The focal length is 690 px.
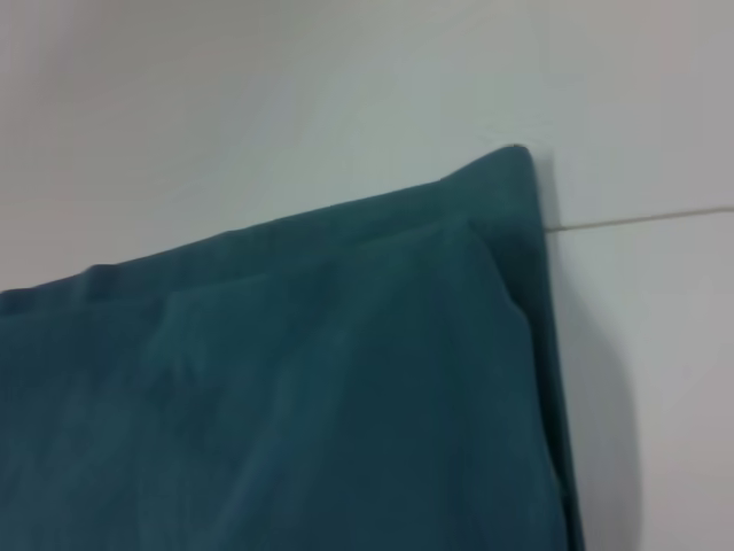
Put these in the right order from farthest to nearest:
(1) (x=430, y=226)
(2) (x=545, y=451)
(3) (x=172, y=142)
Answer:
1. (3) (x=172, y=142)
2. (1) (x=430, y=226)
3. (2) (x=545, y=451)

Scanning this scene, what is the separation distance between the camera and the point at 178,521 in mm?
305

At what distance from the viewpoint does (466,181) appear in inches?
14.96

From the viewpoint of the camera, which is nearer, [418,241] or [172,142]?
[418,241]

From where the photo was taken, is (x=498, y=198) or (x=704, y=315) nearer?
(x=704, y=315)

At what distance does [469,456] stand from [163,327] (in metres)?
0.198

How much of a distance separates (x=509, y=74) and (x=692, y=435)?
9.97 inches

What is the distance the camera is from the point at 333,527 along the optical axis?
0.272 metres

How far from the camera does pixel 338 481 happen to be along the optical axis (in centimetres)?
28.3

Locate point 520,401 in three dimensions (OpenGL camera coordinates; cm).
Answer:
(5.8, -4.9, -27.7)

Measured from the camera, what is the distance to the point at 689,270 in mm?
298

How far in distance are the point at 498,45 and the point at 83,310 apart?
310 millimetres

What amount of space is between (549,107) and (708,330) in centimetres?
16.9

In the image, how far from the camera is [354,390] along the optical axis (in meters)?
0.306

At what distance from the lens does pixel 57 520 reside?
330 mm

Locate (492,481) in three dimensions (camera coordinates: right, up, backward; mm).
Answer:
(45, -77, -264)

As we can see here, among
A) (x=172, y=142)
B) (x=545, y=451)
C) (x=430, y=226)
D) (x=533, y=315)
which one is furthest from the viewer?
(x=172, y=142)

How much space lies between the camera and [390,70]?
1.578 ft

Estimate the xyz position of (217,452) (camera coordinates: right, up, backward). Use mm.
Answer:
(-72, -80, -322)

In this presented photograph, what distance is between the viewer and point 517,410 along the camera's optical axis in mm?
275

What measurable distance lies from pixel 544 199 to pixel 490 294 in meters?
0.074

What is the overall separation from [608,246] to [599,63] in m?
0.139

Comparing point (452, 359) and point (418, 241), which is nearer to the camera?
point (452, 359)
